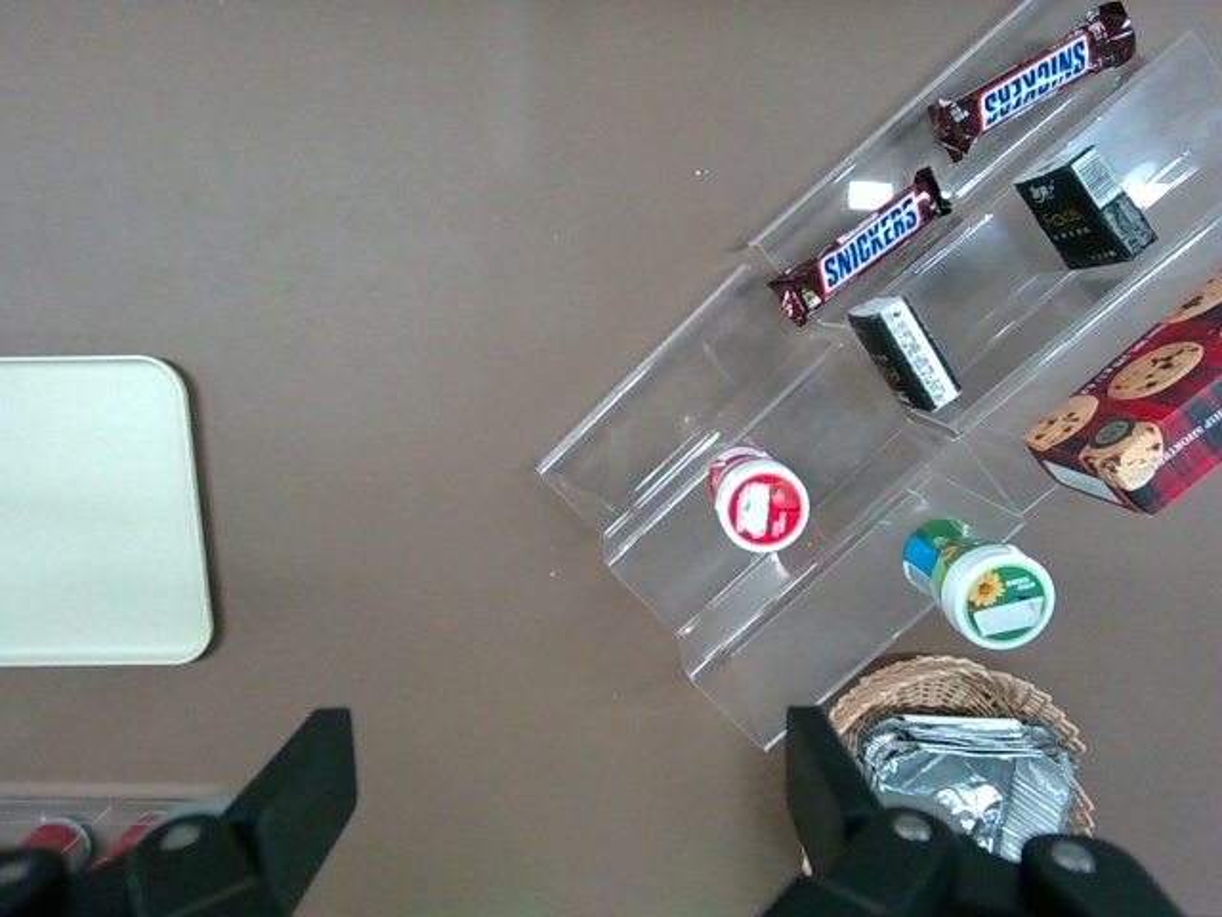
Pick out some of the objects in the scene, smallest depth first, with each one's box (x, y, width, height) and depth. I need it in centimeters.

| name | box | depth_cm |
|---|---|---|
| white jar with green lid | [903, 520, 153, 130] | 37.4 |
| small black box | [848, 296, 114, 117] | 42.3 |
| brown chocolate bar | [769, 168, 182, 159] | 51.2 |
| clear plastic container | [538, 0, 684, 747] | 53.8 |
| wicker basket | [829, 655, 265, 180] | 62.5 |

